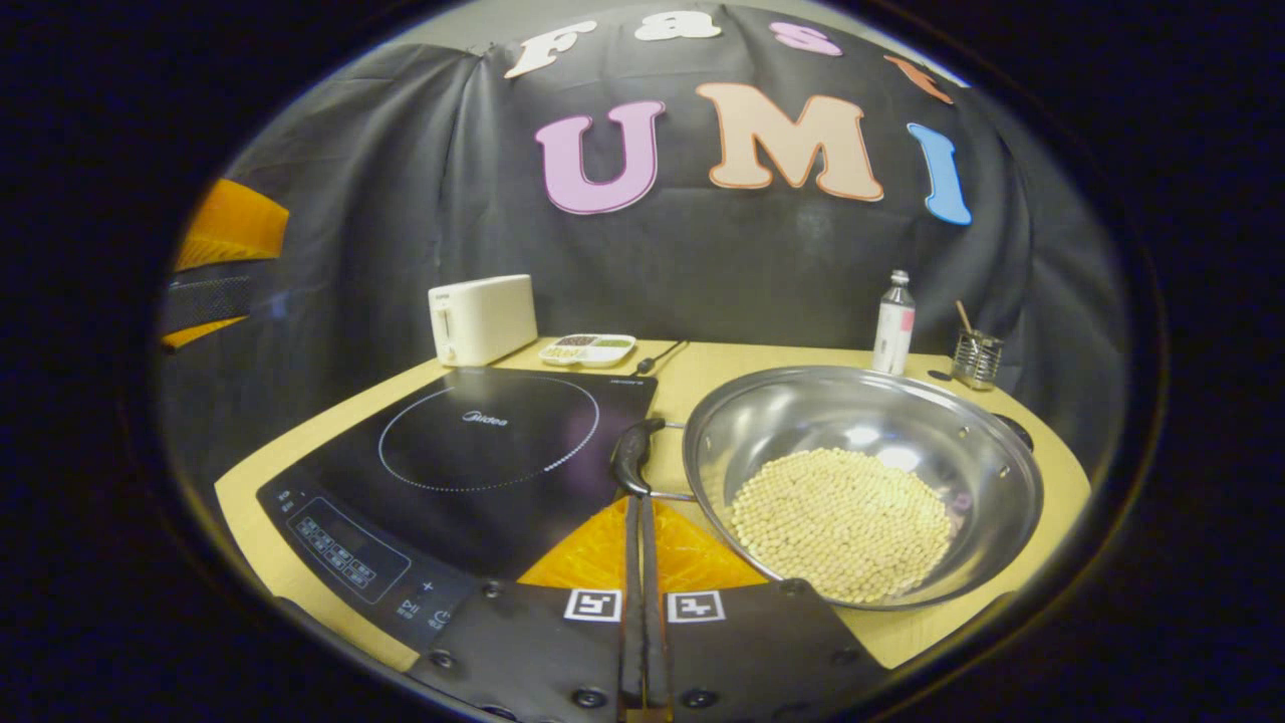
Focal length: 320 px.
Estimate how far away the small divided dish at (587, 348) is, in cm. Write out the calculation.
Physical size ~ 16.3 cm
Edges: (540, 350), (632, 350)
Apparent size = 632 - 540 = 92 px
Depth = focal length * physical size / apparent size = 320 * 16.3 / 92 = 56.7 cm
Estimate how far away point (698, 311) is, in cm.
63.3
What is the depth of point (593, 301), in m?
0.671
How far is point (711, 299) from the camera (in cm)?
61.6
